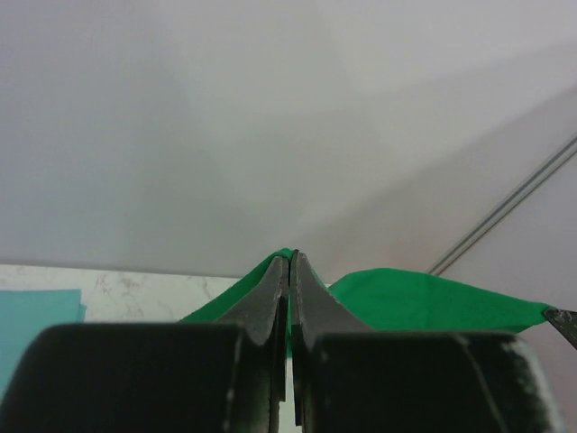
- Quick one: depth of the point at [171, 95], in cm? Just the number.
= 50
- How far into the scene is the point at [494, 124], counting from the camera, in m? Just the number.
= 0.71
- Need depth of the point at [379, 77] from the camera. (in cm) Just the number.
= 56
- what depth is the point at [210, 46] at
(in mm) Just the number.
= 467
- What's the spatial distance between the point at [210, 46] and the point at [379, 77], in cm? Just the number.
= 27
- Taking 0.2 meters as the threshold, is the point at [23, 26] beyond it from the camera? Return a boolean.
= true
